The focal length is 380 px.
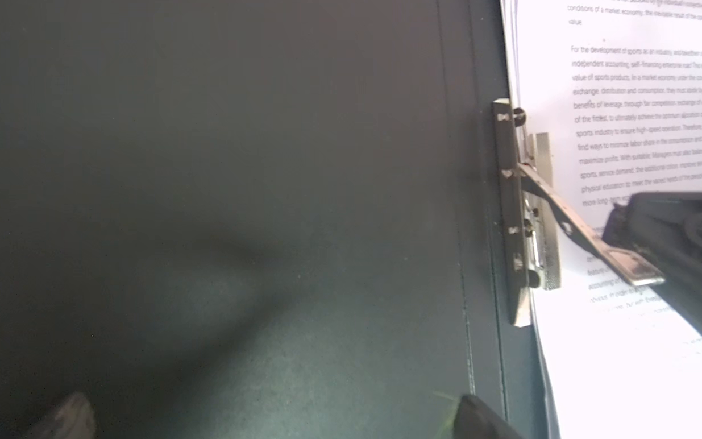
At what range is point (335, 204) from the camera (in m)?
0.14

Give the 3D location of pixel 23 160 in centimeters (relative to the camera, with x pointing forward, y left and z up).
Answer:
(7.8, 7.9, 1.3)

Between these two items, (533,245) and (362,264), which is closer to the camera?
(362,264)

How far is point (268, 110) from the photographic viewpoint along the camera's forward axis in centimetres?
12.1

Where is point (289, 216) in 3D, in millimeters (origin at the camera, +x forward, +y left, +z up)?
(125, 21, 1)

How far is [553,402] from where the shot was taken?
0.697ft

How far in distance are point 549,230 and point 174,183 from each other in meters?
0.18

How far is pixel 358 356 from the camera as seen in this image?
0.14 m

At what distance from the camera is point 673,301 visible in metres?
0.14

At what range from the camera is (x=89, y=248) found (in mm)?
87

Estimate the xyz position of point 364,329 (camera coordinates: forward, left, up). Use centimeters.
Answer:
(14.5, -0.3, -3.7)

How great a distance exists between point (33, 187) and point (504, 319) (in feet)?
0.63

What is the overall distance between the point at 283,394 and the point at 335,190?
65 millimetres

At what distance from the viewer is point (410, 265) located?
159mm

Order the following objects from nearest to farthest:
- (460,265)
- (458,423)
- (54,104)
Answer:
1. (54,104)
2. (458,423)
3. (460,265)

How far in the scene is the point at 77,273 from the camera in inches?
3.38

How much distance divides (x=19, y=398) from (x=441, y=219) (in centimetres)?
15.1

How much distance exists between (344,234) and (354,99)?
0.05m

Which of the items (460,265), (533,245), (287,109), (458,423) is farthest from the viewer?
(533,245)

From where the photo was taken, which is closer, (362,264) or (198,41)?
(198,41)

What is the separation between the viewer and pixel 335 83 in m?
0.14

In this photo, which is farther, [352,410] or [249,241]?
[352,410]

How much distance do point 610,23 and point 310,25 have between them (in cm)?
21.9
